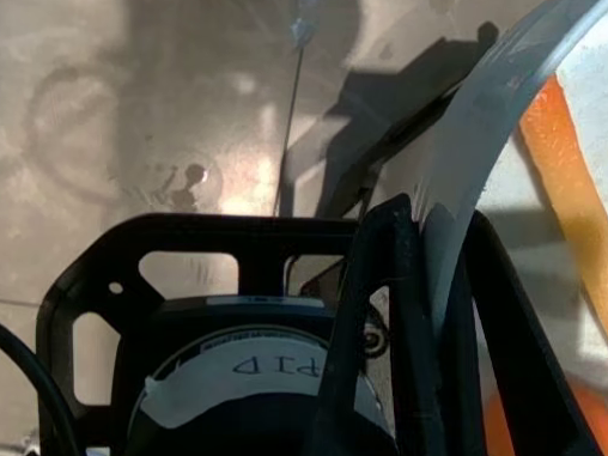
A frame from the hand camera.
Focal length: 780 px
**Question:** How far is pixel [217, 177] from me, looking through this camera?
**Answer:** I'd estimate 89.8 cm.

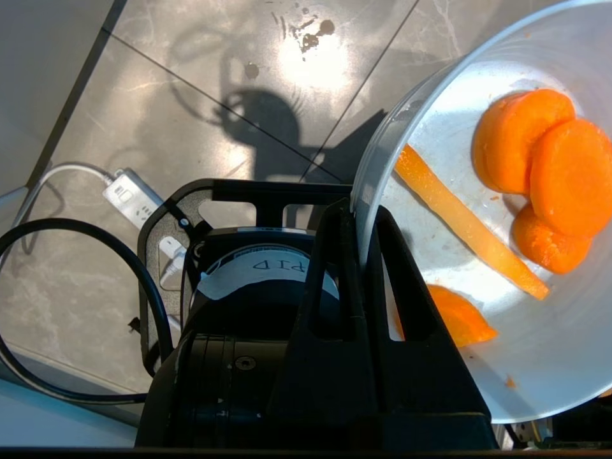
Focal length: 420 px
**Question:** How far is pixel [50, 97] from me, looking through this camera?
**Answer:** I'd estimate 51.2 cm.

